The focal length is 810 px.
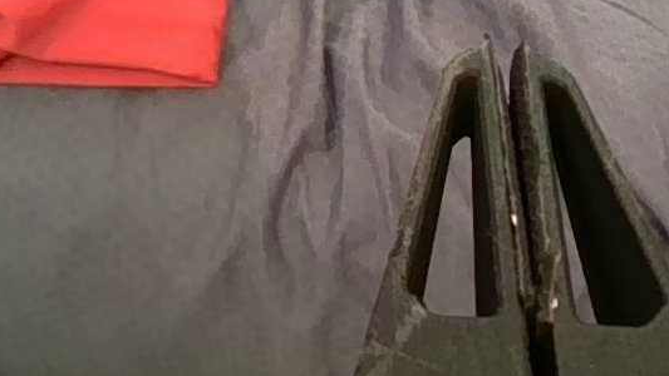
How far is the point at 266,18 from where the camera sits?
38.2 centimetres

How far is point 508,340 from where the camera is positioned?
0.08 m

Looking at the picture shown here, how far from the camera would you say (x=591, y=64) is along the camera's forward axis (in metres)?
0.35

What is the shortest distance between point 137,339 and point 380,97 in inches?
5.58

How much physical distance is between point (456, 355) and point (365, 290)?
0.823 feet

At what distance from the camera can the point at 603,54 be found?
1.169 feet

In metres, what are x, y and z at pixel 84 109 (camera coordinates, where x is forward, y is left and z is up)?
(0.375, 0.111, 0.036)

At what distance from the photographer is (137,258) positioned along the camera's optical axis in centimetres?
35.6

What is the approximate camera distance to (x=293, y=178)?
348 mm

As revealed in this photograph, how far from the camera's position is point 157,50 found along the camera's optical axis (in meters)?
0.36

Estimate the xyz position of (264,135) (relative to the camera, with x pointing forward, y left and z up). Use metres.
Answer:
(0.356, 0.030, 0.023)

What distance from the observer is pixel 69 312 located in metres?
0.36

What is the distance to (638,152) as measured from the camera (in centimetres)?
32.8

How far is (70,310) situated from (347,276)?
117mm

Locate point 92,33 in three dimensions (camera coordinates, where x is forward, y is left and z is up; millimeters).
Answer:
(361, 105, 68)
